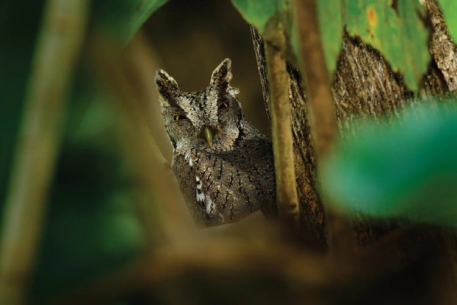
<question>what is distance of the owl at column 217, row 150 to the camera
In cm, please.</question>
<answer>55.1 cm</answer>
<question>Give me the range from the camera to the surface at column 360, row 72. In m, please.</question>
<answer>0.395 m</answer>
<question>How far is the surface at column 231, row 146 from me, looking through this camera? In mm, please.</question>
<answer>550 mm</answer>
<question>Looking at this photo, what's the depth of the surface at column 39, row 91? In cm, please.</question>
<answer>24.8 cm</answer>
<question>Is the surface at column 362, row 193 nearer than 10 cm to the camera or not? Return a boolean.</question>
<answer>False</answer>
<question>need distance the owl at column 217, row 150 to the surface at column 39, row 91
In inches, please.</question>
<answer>12.2 in</answer>
